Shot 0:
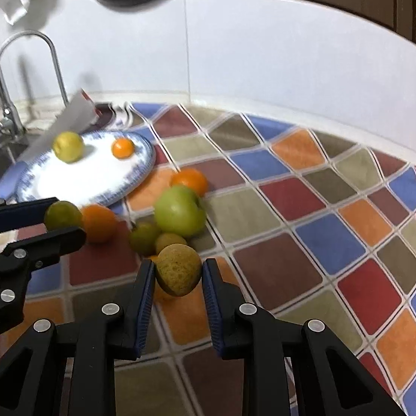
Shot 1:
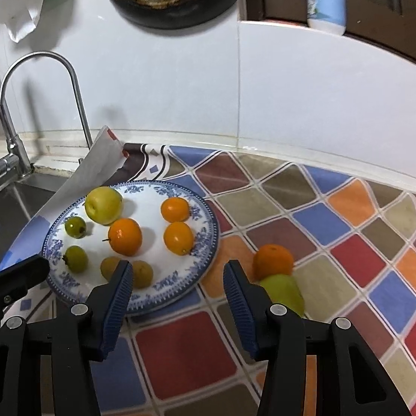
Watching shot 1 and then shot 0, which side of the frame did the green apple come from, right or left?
left

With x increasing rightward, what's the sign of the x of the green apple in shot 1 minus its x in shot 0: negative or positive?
negative

